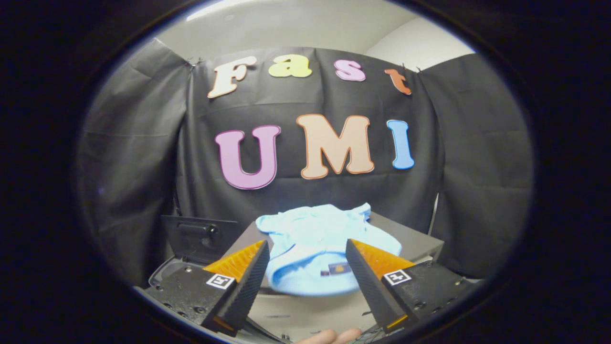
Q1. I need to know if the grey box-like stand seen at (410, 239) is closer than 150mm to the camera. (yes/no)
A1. no

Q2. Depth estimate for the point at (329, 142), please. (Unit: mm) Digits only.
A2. 606

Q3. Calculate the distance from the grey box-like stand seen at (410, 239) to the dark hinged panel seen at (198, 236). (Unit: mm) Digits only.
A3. 579

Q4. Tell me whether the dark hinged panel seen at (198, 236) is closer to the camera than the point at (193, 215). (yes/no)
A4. yes

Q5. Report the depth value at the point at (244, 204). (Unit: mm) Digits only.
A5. 631

